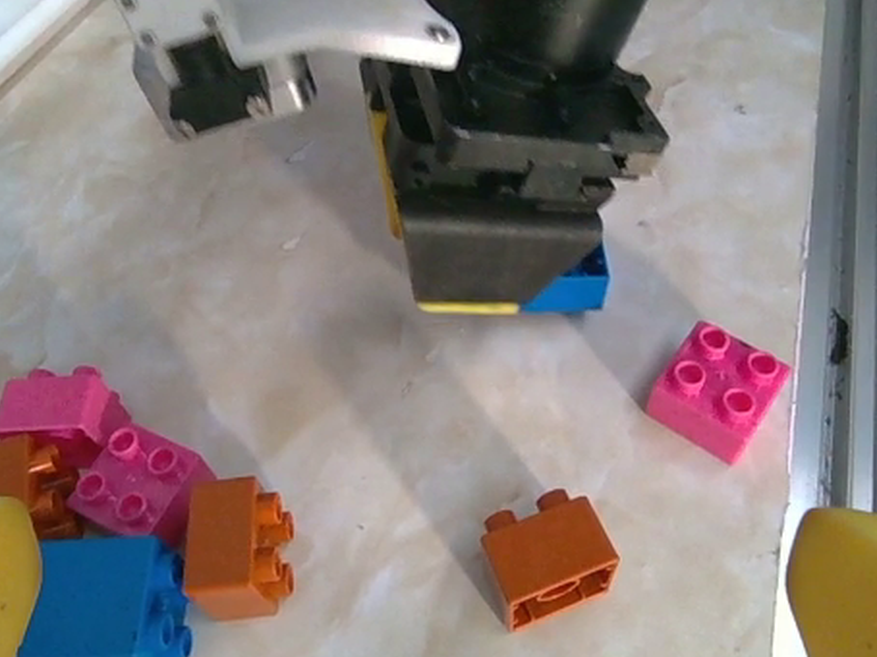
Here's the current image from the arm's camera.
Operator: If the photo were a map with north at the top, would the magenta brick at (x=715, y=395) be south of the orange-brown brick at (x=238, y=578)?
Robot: No
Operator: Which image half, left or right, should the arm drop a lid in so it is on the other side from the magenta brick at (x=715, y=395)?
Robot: Left
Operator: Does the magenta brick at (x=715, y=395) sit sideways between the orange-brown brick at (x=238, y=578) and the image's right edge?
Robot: Yes
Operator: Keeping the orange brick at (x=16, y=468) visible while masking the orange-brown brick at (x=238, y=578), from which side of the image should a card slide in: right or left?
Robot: Right
